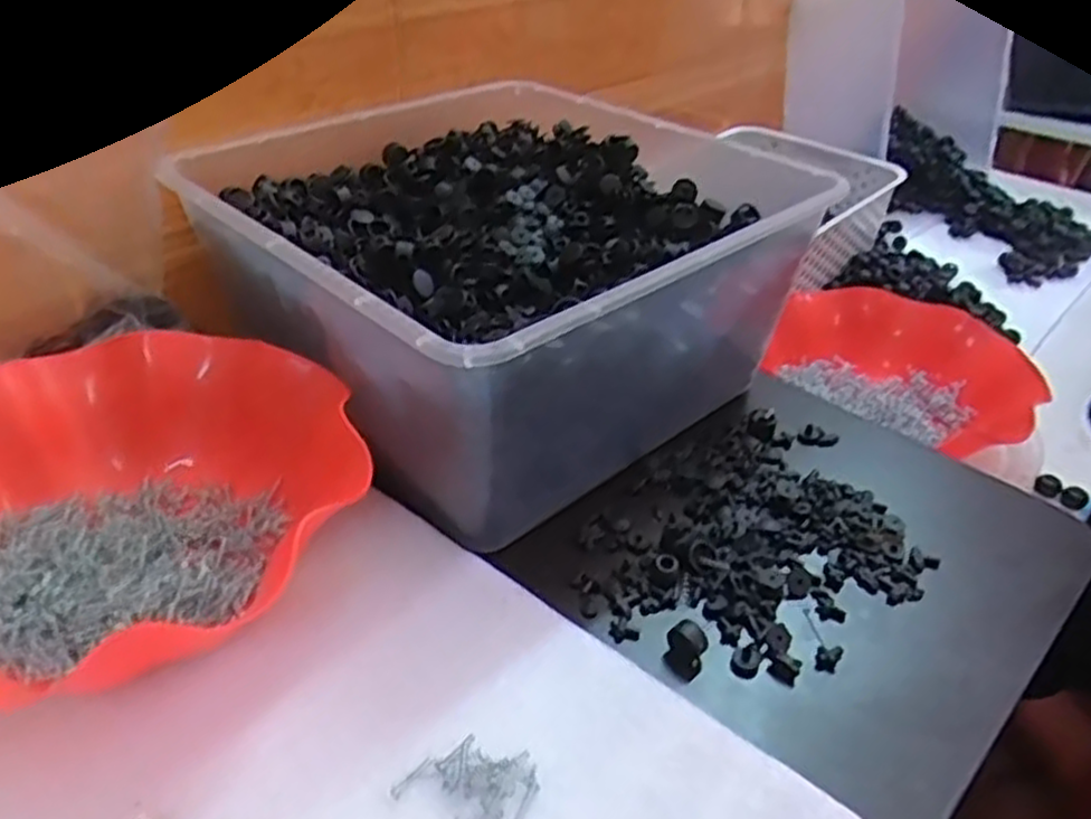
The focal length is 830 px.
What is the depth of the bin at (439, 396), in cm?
51.6
